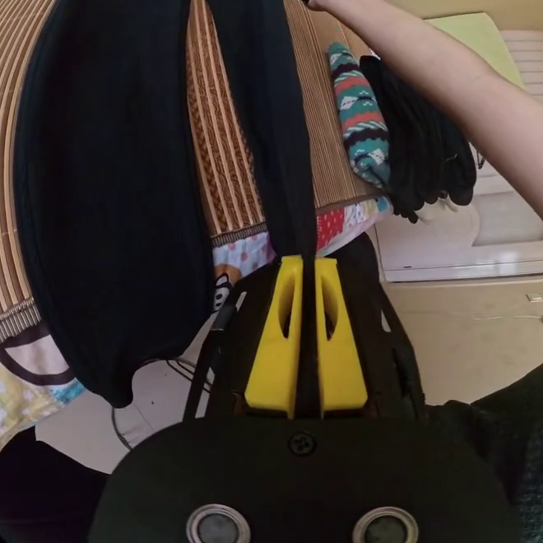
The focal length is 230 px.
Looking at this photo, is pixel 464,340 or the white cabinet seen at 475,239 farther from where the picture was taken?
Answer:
the white cabinet seen at 475,239
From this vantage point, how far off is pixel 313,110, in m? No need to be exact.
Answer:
about 0.39 m
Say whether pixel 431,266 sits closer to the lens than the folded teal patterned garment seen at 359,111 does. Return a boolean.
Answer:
false
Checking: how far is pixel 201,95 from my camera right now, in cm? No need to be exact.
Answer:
about 21 cm
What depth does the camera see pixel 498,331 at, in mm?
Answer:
about 885 mm
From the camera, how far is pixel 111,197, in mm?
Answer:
about 153 mm
